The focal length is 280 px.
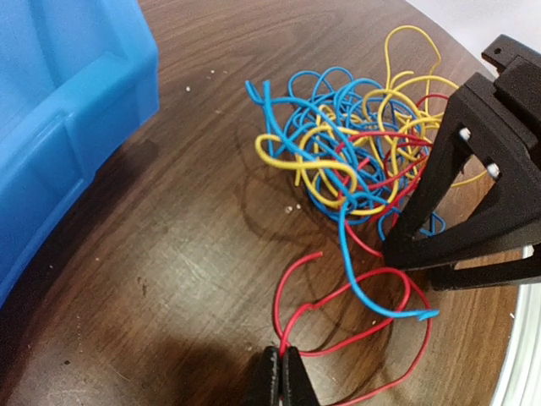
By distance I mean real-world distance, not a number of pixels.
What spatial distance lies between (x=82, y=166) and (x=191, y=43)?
13.0cm

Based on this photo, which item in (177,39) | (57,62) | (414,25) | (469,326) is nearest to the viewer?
(57,62)

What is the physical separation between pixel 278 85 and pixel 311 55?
0.174 ft

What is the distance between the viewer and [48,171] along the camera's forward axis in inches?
2.65

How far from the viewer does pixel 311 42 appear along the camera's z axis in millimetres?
202

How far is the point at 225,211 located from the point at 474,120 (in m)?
0.11

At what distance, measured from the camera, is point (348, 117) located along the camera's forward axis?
0.507 feet

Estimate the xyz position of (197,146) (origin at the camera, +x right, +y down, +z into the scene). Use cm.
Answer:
(-4.0, -3.2, 13.4)

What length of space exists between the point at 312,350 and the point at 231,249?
0.06 meters

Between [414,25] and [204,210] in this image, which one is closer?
[204,210]

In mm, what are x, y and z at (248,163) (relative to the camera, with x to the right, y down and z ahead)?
(-14, -24, 139)

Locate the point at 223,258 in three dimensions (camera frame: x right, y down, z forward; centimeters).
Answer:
(-2.3, 1.9, 11.7)

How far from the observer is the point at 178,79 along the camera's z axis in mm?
148

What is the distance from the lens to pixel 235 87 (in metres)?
0.16

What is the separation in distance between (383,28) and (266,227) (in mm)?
284

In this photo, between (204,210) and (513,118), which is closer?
(513,118)

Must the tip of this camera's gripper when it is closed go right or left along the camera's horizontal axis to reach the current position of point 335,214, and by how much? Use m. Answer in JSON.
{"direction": "right", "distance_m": 0.027}

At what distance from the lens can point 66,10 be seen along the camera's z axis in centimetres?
6.4

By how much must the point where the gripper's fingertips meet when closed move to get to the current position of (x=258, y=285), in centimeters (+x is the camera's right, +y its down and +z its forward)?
(-0.9, -2.2, 2.3)

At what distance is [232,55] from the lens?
16.9 cm

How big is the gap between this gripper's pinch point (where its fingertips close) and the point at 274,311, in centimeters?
2.3

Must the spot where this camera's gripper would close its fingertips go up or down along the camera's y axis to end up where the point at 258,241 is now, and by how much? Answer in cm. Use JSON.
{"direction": "up", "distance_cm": 4.0}

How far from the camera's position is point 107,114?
79 mm

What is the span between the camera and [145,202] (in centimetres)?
11.6

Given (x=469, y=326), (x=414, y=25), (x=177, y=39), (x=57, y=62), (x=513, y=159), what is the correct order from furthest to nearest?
(x=414, y=25) → (x=177, y=39) → (x=469, y=326) → (x=57, y=62) → (x=513, y=159)

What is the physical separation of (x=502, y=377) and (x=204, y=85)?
274 mm

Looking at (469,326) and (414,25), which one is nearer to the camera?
(469,326)
